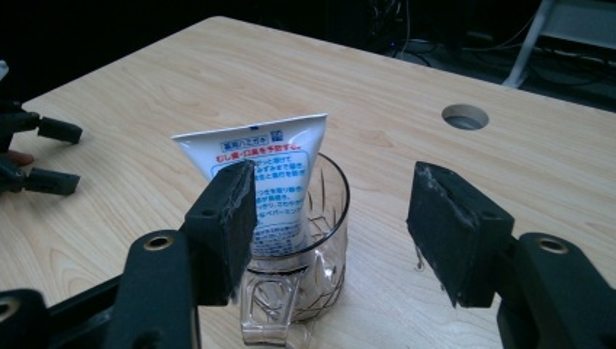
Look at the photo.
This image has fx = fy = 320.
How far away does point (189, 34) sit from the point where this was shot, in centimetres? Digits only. 60.0
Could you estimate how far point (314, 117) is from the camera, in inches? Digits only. 5.0
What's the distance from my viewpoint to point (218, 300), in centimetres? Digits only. 7.6
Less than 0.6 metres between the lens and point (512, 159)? yes
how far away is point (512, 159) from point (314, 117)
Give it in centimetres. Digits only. 26.6
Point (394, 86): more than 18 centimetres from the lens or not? yes
